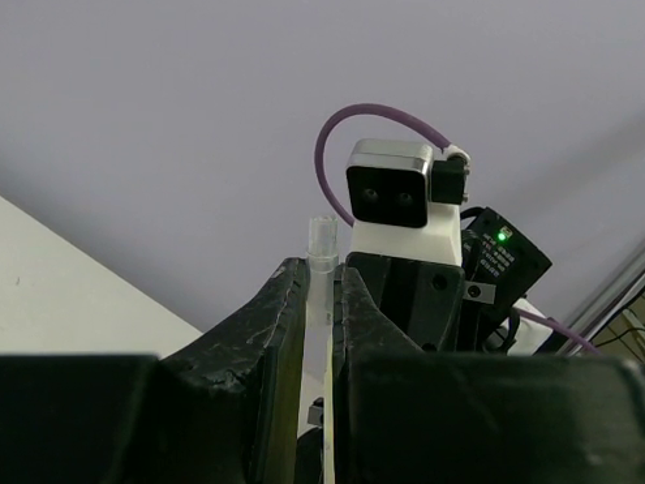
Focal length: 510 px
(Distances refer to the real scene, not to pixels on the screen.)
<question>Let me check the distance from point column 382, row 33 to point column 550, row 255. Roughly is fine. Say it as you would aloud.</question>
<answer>Thirty-eight centimetres</answer>
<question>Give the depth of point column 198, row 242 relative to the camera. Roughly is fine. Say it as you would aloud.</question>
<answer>Seventy-five centimetres</answer>
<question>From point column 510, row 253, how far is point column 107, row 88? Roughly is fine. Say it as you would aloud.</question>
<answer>Sixty centimetres</answer>
